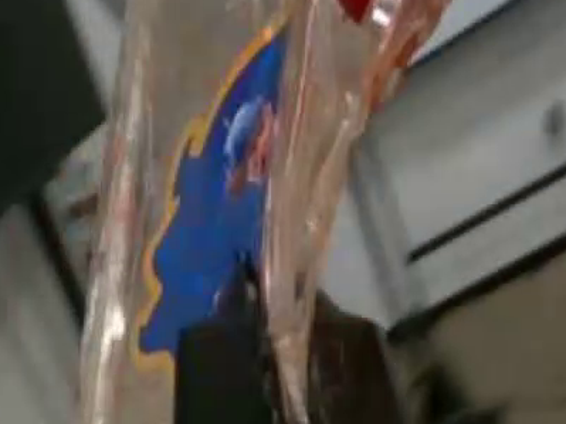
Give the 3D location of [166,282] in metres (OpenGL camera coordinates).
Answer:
(-0.028, -0.013, -0.163)

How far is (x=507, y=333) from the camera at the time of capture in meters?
2.38

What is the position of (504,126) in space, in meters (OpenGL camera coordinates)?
(0.846, 0.239, -2.842)

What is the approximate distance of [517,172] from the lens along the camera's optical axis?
2.88 m

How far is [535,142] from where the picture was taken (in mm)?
2862

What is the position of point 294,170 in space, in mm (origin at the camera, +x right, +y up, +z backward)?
(2, 6, -133)

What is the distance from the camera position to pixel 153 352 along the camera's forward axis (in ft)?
0.53

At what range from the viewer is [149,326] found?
0.16 meters

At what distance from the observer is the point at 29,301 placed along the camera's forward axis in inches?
46.99

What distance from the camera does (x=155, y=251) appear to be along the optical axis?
6.63 inches

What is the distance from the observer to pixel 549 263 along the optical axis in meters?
2.61

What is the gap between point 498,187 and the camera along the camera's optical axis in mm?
2881
